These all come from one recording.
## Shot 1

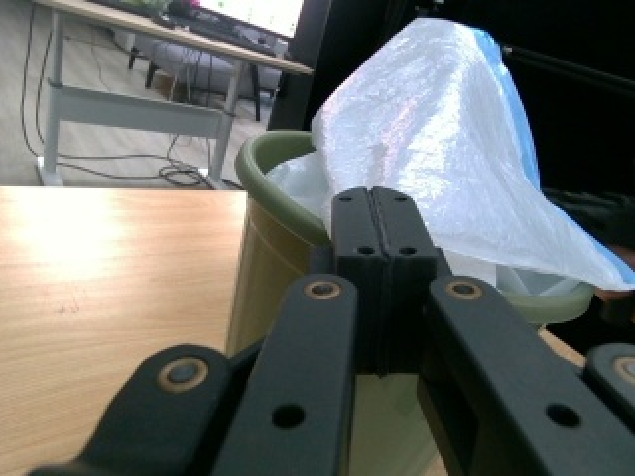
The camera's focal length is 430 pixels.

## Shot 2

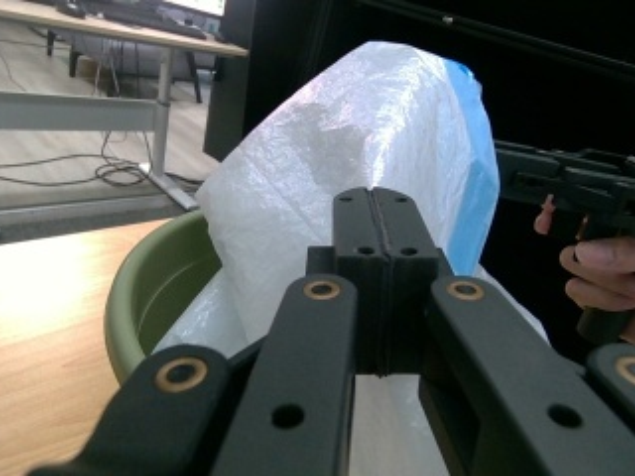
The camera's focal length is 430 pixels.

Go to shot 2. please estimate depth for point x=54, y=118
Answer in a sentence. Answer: The distance between the camera and point x=54, y=118 comes out to 1.7 meters.
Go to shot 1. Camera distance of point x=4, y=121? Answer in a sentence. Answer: The depth of point x=4, y=121 is 2.1 meters.
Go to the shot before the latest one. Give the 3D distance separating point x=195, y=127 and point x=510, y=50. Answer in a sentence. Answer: Point x=510, y=50 lies at a distance from point x=195, y=127 of about 1.4 meters.
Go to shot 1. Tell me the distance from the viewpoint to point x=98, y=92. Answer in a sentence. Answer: Measured from the camera, point x=98, y=92 is 1.8 meters away.
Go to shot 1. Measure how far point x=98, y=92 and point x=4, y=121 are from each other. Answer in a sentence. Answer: distance from point x=98, y=92 to point x=4, y=121 is roughly 0.7 meters
